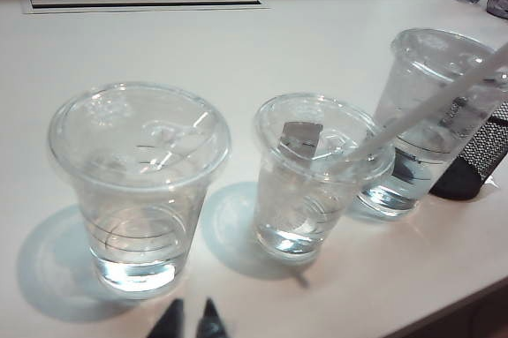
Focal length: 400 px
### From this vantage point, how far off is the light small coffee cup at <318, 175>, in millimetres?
238

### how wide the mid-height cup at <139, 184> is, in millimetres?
87

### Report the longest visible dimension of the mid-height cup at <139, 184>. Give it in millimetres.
123

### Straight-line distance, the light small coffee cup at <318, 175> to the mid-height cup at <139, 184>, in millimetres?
106

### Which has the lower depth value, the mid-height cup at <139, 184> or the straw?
mid-height cup

